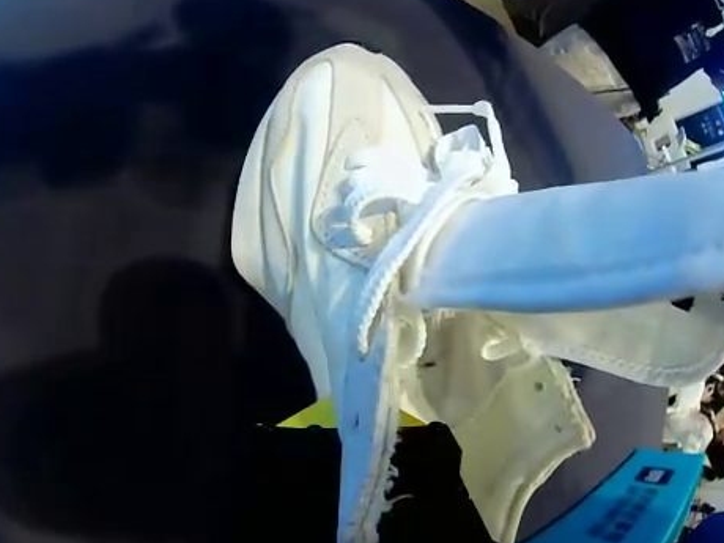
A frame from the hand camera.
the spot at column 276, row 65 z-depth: 0.195 m.
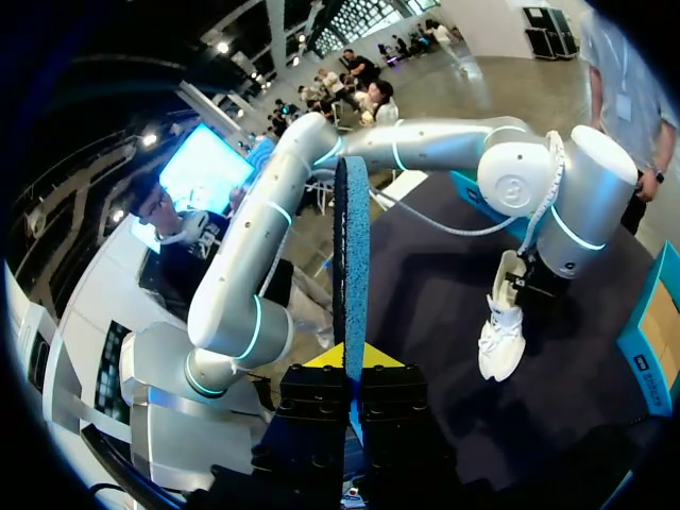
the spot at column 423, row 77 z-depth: 3.913 m.
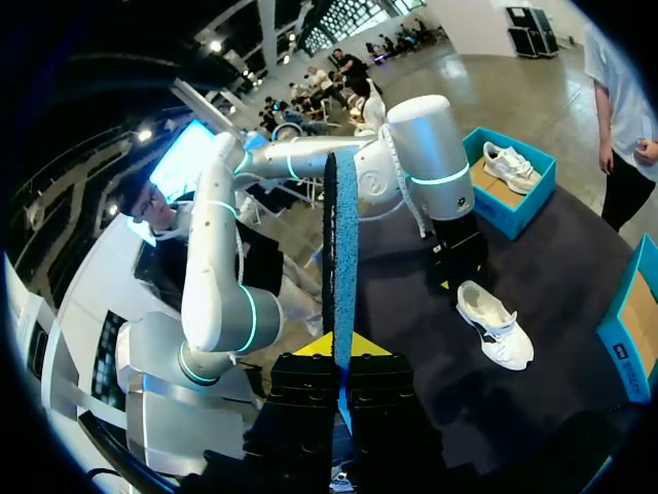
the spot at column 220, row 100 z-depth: 4.858 m.
